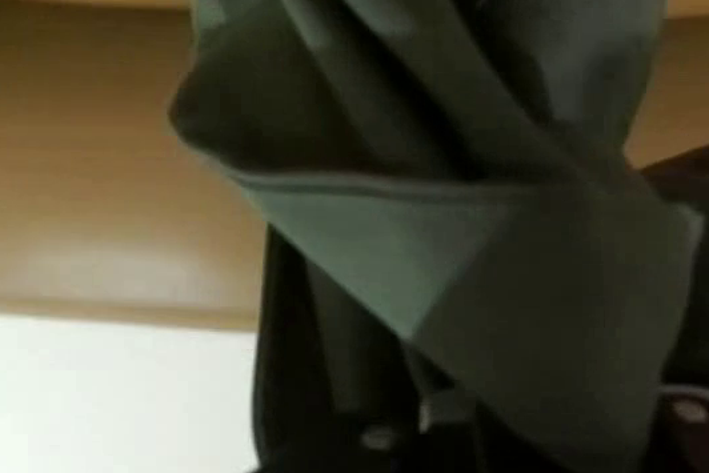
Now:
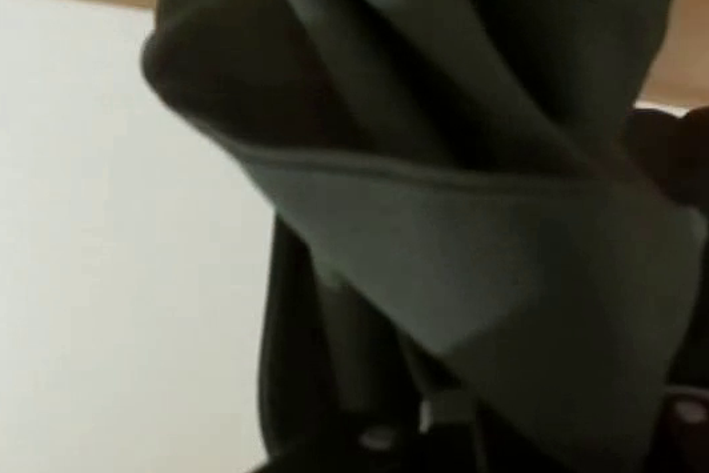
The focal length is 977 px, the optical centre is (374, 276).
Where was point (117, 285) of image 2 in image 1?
out of view
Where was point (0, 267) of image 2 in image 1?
out of view
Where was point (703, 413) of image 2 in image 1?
on the gripper
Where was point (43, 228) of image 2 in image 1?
out of view
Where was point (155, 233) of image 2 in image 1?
out of view
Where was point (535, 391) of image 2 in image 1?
on the gripper
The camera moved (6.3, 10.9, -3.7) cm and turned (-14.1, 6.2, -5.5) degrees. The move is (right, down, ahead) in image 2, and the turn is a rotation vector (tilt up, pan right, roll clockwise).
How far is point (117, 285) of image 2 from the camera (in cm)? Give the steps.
In image 1: out of view, so can't triangulate
Estimated depth ≈ 150.8 cm
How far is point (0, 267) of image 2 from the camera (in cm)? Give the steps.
In image 1: out of view, so can't triangulate
Estimated depth ≈ 150.9 cm
